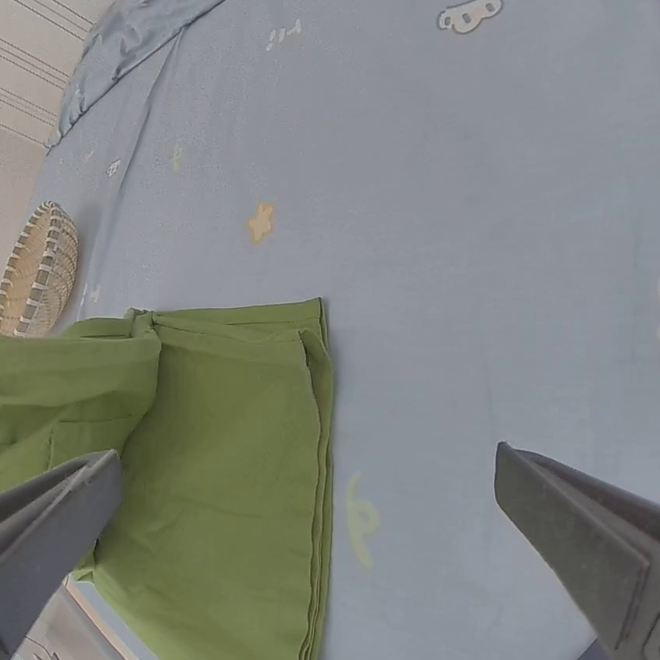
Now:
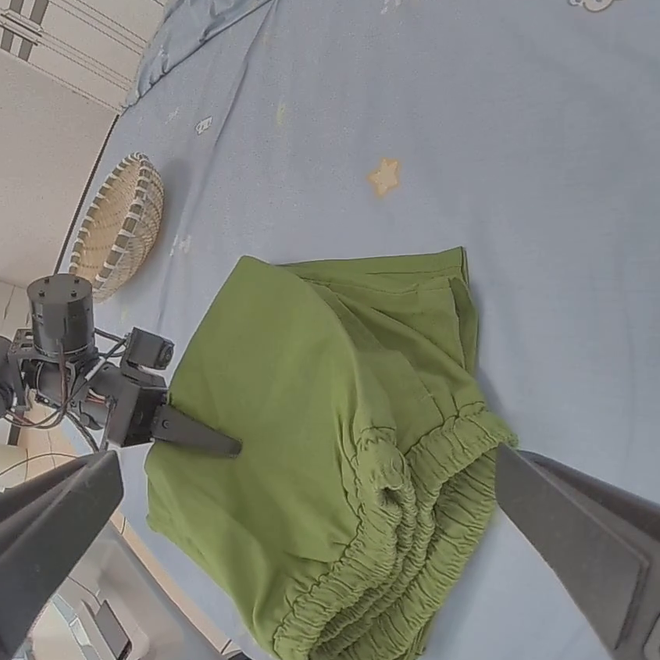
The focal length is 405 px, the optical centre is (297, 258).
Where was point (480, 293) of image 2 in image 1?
[340, 342]
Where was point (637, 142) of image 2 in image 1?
[498, 172]
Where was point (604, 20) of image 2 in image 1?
[470, 42]
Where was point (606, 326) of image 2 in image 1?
[466, 372]
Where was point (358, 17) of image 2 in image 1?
[246, 54]
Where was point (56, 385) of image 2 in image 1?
moved
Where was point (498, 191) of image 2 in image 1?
[362, 234]
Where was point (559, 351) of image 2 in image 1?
[421, 399]
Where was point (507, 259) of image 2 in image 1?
[369, 305]
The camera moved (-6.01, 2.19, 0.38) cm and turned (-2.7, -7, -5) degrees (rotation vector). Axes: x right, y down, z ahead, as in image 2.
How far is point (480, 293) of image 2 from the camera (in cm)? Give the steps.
Match in image 1: (340, 342)
Lens distortion: too large to triangulate
Depth by eye ~ 24.5 cm
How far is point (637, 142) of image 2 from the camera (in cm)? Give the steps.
Match in image 1: (498, 172)
Lens distortion: too large to triangulate
Depth by eye ~ 19.6 cm
